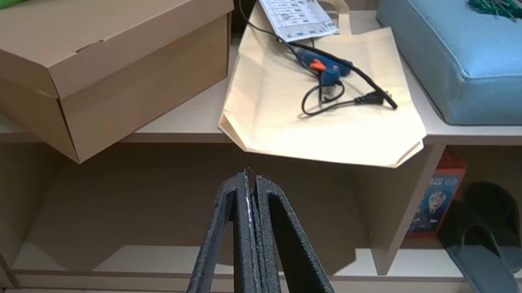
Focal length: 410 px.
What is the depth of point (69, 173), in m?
1.11
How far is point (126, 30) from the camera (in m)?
0.53
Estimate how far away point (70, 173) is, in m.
1.10
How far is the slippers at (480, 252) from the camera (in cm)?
82.9
